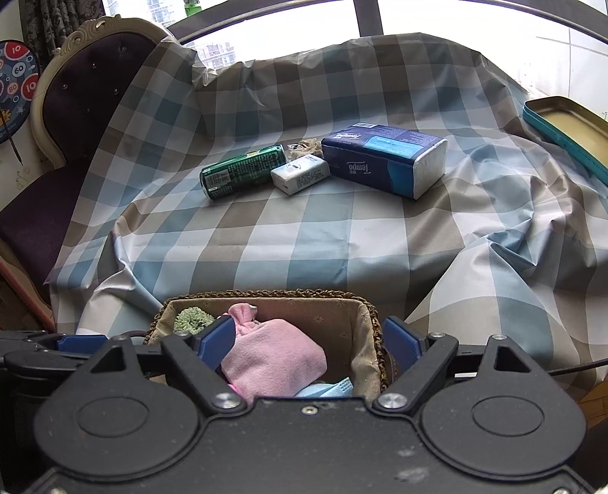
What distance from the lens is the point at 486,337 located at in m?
0.171

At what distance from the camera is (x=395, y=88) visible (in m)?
0.553

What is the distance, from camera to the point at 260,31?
2.353ft

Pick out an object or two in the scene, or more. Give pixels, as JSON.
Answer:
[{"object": "teal tin", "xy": [562, 125]}]

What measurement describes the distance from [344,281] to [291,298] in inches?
2.23

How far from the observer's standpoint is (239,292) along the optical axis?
279 millimetres

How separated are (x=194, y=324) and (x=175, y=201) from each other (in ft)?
1.021

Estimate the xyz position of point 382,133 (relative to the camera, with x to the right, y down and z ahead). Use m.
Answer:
(0.100, -0.166, 0.370)

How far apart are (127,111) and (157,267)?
19.39 inches

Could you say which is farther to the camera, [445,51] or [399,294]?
[445,51]

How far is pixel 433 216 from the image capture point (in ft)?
0.982

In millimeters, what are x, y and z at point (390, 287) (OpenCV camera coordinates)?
(77, 36, 273)

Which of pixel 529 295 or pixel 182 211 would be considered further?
pixel 182 211

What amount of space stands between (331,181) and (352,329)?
0.231 m

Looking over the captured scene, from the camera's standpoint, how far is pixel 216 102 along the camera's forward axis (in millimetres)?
627

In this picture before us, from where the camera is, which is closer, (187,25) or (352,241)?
(352,241)

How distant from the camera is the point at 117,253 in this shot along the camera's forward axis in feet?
1.104

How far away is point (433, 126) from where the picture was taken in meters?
0.524
